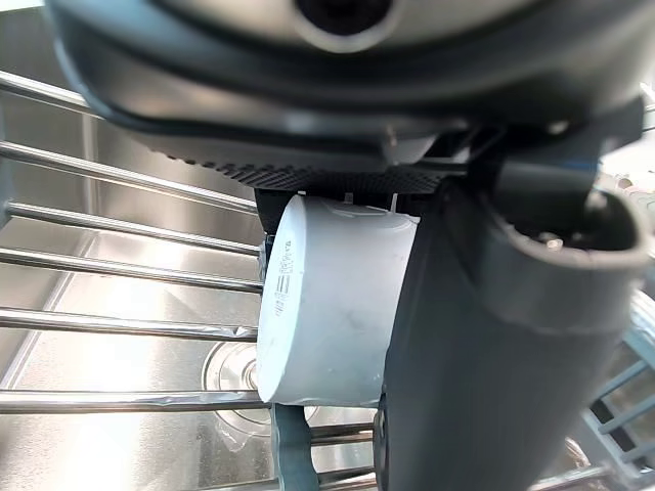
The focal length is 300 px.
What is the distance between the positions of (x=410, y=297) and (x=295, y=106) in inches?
1.58

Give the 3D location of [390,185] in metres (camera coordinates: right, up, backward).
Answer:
(0.012, 0.018, -0.073)

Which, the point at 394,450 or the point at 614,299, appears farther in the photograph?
the point at 394,450

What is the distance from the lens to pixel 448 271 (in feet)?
0.170

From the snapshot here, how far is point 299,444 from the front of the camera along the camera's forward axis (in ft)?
0.321

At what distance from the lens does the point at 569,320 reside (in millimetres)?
44

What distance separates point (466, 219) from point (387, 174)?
0.83 inches

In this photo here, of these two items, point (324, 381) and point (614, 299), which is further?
point (324, 381)

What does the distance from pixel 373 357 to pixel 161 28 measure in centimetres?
7.3

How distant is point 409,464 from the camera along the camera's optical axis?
6.6 cm

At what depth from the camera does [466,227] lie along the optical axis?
0.161ft

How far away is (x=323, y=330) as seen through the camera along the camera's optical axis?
2.99 inches

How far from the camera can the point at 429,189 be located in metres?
0.075

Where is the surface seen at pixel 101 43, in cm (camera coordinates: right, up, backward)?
(-3.2, 2.9, -4.0)

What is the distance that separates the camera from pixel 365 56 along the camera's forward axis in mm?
39

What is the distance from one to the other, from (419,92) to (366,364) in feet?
0.201

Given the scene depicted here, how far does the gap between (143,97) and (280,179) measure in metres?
0.034

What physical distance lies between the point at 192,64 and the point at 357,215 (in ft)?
0.181

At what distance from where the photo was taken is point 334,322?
0.076m

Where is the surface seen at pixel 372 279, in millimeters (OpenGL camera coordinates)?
(8, -5, -78)
